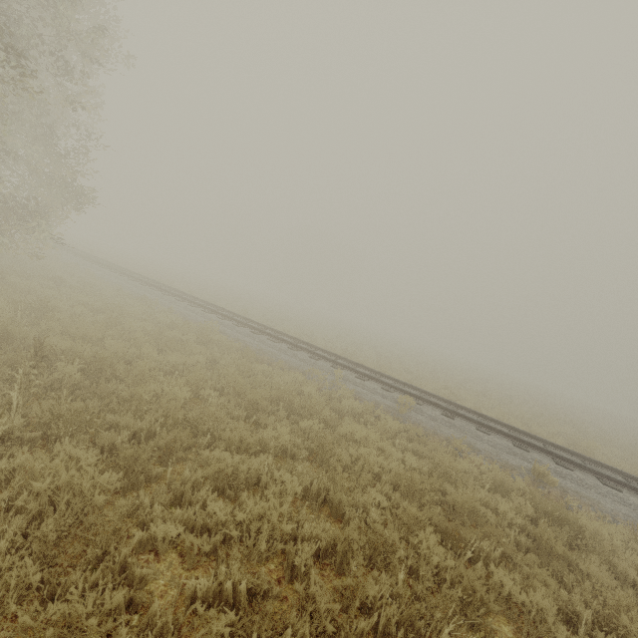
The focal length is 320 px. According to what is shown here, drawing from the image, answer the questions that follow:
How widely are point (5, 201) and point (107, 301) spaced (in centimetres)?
493

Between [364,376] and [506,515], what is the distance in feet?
22.5

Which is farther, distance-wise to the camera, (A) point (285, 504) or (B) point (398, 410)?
(B) point (398, 410)

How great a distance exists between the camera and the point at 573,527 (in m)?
6.46

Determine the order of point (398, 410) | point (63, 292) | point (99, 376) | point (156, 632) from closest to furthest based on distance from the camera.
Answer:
point (156, 632) → point (99, 376) → point (398, 410) → point (63, 292)

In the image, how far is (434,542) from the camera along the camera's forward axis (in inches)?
166

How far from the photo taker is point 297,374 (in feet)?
33.9

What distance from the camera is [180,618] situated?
269 cm

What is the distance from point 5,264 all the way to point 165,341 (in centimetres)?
865

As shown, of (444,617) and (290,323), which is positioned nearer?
(444,617)

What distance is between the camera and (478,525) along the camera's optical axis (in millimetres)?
5895

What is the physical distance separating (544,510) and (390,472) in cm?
332

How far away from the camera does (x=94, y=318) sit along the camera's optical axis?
397 inches

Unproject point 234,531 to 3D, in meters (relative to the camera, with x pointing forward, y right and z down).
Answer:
(3.58, -0.95, 2.39)

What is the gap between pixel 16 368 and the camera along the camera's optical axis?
5.01 meters

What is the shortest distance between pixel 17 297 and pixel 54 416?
723cm

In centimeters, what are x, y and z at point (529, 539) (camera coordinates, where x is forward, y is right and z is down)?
(562, 372, 389)

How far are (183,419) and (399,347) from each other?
3285 cm

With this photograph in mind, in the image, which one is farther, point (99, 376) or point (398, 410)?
point (398, 410)

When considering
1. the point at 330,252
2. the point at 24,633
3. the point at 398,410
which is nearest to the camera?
the point at 24,633

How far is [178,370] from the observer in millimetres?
8195
